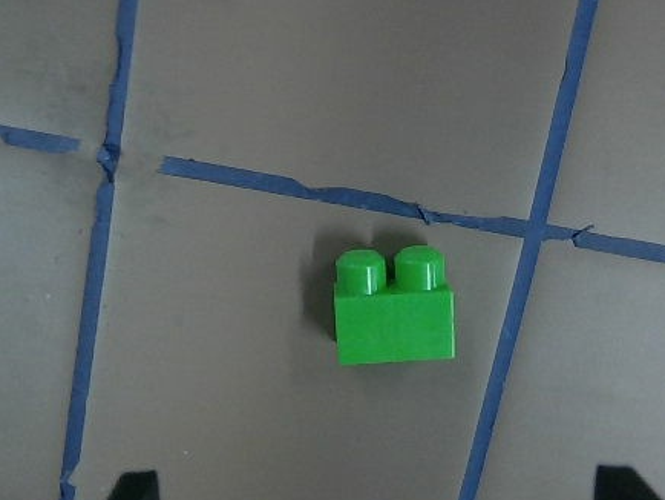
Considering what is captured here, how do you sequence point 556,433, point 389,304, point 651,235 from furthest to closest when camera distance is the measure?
point 556,433 > point 651,235 > point 389,304

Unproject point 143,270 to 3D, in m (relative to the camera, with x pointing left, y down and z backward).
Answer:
(0.107, 0.012, -0.400)

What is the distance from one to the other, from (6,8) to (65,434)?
0.802ft

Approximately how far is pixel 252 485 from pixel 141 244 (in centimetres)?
16.1

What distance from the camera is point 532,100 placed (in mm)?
377

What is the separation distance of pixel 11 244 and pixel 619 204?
340 mm

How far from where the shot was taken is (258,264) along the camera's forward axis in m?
0.40

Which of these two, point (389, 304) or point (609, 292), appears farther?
point (609, 292)

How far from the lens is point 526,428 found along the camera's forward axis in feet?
1.40

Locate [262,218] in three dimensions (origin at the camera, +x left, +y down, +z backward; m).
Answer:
(0.039, -0.018, -0.392)

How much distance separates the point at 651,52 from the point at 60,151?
321 mm

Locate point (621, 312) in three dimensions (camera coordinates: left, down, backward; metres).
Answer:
(-0.165, 0.035, -0.408)

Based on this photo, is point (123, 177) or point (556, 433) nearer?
point (123, 177)

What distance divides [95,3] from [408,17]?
0.16 m

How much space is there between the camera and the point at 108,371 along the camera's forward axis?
415mm

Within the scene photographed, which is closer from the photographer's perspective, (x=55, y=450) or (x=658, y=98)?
(x=658, y=98)

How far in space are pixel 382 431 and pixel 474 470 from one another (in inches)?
2.41

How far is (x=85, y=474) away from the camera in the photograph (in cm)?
43.2

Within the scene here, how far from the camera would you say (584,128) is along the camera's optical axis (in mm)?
381

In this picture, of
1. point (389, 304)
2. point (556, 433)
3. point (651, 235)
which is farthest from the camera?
point (556, 433)

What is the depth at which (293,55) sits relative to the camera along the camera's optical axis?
0.37 m

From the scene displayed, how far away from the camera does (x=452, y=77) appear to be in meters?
0.37

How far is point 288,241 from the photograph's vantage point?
396mm
